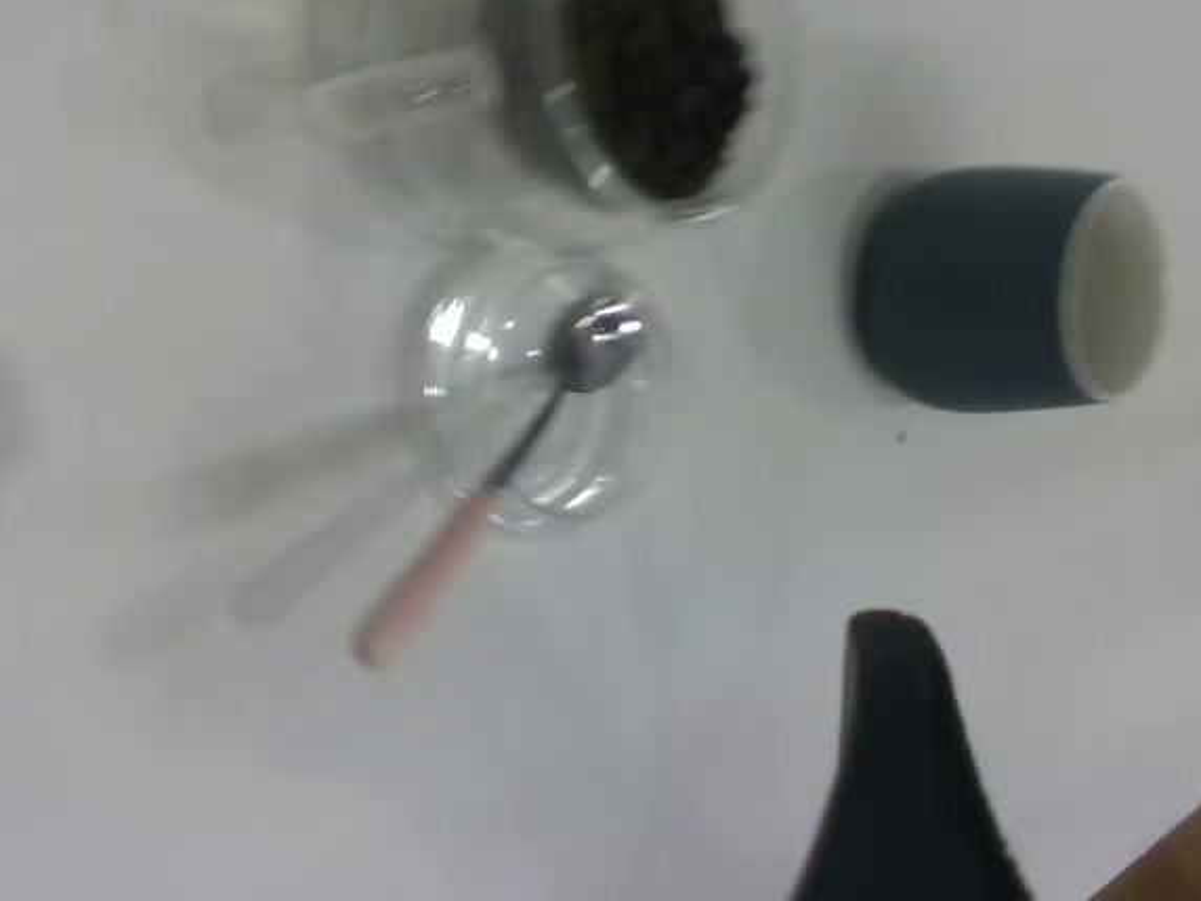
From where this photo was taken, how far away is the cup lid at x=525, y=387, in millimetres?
Maybe 385 mm.
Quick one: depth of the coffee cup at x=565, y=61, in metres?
Approximately 0.290 m.
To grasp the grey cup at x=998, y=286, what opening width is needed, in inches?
4.6 in, roughly.
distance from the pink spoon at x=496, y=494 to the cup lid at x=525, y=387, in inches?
They're about 1.3 in apart.
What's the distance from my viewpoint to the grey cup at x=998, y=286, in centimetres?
Depth: 43.7 cm.
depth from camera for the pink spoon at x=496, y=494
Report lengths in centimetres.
38.1 cm.
